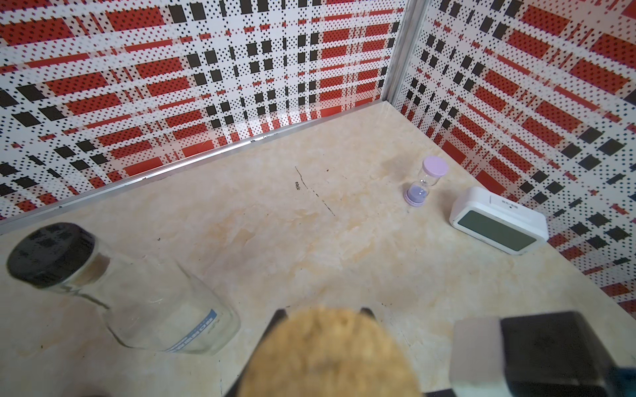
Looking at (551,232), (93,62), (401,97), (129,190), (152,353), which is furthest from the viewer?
(401,97)

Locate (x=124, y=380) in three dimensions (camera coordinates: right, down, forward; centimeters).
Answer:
(-25.3, 22.2, 28.6)

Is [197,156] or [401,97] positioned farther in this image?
[401,97]

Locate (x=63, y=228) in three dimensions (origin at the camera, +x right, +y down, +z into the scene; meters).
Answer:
(-0.132, 0.015, 0.114)

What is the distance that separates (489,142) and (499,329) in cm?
56.1

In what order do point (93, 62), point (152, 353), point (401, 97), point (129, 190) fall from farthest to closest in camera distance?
point (401, 97) → point (129, 190) → point (93, 62) → point (152, 353)

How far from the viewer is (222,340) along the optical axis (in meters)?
0.289

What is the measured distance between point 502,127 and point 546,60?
0.423 feet

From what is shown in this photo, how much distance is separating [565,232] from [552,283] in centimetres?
13.1

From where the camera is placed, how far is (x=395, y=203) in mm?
470

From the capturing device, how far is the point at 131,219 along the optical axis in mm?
407

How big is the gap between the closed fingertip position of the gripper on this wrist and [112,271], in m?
0.130

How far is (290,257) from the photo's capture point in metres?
0.390

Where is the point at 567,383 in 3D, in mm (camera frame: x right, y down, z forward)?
(72, 52, 65)

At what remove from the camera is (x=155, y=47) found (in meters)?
0.364

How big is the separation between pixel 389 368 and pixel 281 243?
35.2 centimetres

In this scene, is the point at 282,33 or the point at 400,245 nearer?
the point at 400,245

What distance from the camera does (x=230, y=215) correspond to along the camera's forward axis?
16.76 inches

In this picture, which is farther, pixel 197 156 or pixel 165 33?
pixel 197 156

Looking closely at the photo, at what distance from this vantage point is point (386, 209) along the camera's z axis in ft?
1.507

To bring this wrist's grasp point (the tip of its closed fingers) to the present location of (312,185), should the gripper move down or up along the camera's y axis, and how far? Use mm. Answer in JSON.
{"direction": "up", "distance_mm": 73}

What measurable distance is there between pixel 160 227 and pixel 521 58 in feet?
2.394

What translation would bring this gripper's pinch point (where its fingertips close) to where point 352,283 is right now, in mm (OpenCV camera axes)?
(52, 86, 279)

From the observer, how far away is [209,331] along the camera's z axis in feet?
0.769

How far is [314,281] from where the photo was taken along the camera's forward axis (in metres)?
0.371

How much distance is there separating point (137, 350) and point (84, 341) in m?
0.074

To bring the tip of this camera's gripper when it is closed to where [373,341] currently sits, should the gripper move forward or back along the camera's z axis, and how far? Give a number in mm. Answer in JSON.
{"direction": "back", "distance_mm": 22}
